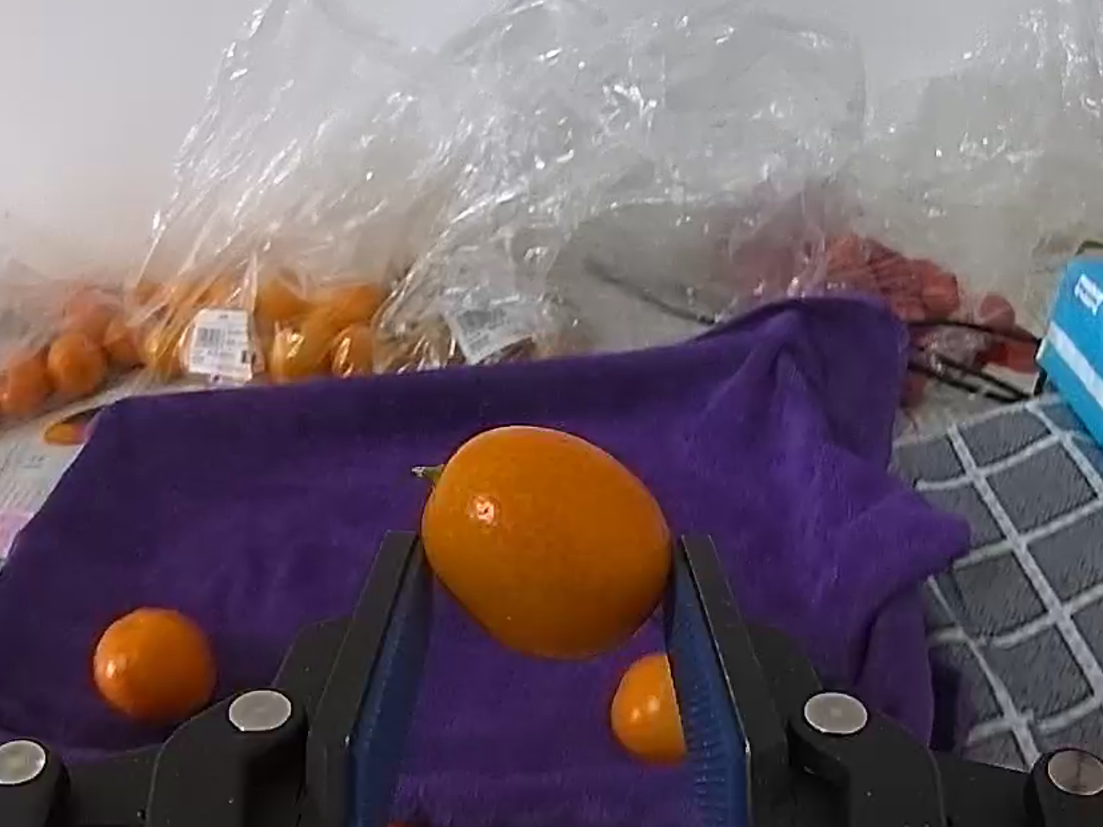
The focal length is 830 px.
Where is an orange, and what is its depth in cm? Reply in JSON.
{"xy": [547, 538], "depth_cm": 10.3}
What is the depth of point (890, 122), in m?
0.444
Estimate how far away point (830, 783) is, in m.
0.066
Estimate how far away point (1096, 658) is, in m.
0.211
